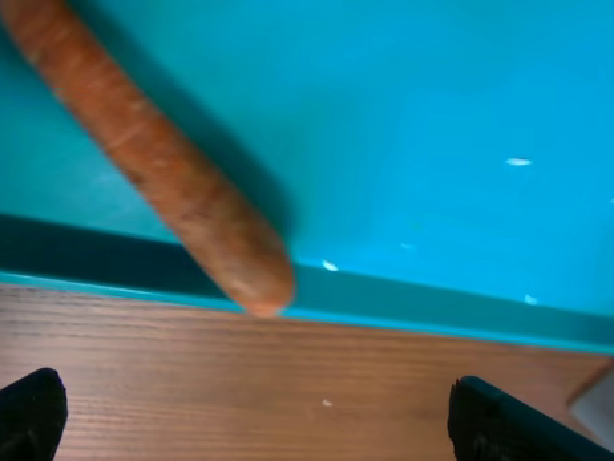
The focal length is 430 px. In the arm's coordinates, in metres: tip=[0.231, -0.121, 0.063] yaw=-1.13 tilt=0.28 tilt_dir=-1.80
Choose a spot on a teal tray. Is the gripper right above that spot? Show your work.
Teal tray: at (441, 133)
Where the gripper would land: (224, 269)
Gap right in the image ≈ 0.080 m
Gap up in the image ≈ 0.027 m
Image right, in the arm's axes = (cos(yaw), sin(yaw)) = (cos(-1.13), sin(-1.13)) = (0.427, -0.904)
Image up, in the arm's axes = (-sin(yaw), cos(yaw)) = (0.904, 0.427)
Move = gap right × image right + gap up × image up = 0.080 × (0.427, -0.904) + 0.027 × (0.904, 0.427) = (0.059, -0.061) m
Target = tip + move = (0.231, -0.121) + (0.059, -0.061) = (0.290, -0.182) m
Distance to move = √(0.059² + (-0.061)²) = 0.085 m
Lined up (within 0.02 m)? 0.085 ≥ 0.02, so no
